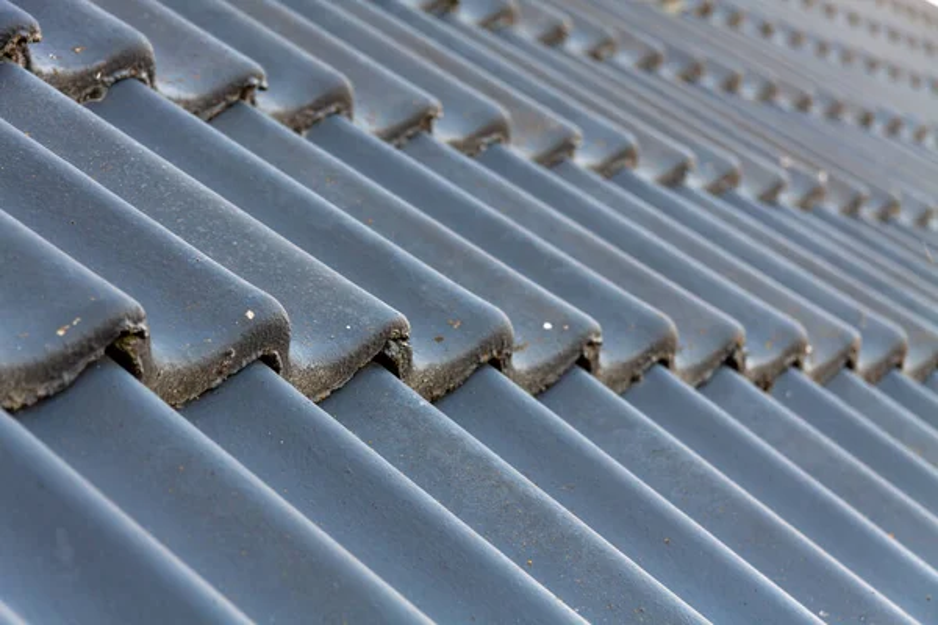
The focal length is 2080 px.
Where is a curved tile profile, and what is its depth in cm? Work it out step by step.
Location: (327, 238)
Edge pixels: (114, 88), (502, 357)
Apparent size = sqrt((502 - 114)^2 + (357 - 88)^2) = 472 px
True size: about 29.0 cm
Distance = focal length * true size / apparent size = 2080 * 29.0 / 472 = 127.8 cm
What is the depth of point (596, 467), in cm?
123.2
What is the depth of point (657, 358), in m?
1.419
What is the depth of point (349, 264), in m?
1.267
